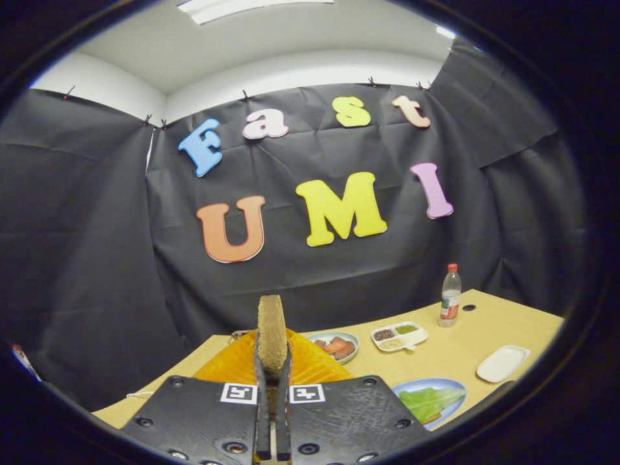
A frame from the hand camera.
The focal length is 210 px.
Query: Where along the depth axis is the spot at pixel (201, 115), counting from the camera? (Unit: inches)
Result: Approximately 35.6 in.
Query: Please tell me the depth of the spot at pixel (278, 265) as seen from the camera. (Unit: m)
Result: Approximately 0.854 m.
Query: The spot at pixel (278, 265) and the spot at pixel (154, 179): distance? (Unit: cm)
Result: Approximately 78.6 cm.
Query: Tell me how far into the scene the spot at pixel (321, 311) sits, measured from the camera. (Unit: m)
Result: Approximately 0.826 m.
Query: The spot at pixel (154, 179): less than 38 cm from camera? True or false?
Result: False.
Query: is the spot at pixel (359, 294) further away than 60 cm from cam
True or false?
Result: True.
